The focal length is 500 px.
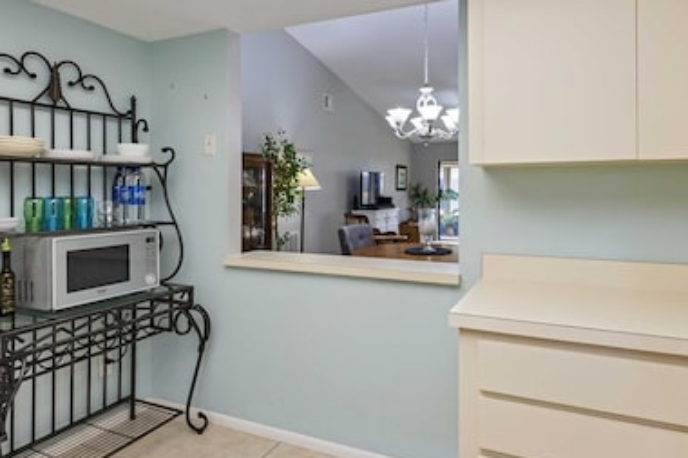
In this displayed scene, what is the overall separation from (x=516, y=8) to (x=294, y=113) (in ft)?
13.7

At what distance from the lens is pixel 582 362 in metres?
1.34

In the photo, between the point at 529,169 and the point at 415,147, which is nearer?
the point at 529,169

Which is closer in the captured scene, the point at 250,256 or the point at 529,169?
the point at 529,169

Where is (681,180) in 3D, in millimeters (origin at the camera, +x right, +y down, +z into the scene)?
(1154, -173, 1699)

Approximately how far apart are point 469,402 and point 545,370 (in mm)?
240

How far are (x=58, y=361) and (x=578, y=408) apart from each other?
2272 millimetres

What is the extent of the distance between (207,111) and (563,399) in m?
2.12

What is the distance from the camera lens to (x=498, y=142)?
5.50ft

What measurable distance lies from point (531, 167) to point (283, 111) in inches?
152

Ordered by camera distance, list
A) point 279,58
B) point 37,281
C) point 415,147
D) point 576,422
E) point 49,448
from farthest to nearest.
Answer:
point 415,147
point 279,58
point 49,448
point 37,281
point 576,422

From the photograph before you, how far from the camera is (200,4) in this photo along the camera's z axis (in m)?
2.18

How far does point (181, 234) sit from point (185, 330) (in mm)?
513

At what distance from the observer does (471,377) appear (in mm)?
1478

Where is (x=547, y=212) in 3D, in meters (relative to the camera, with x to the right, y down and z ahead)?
(0.77, -0.07, 1.89)

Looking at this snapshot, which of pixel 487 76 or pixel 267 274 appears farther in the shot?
pixel 267 274

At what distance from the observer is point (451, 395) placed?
7.05ft

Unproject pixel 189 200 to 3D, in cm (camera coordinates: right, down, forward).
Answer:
(-85, -17, 272)

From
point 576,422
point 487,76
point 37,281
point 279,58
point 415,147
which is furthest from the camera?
point 415,147

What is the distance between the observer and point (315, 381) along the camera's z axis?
2.44 m

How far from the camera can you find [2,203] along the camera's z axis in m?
2.15

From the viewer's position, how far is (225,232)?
263cm

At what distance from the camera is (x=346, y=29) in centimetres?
527
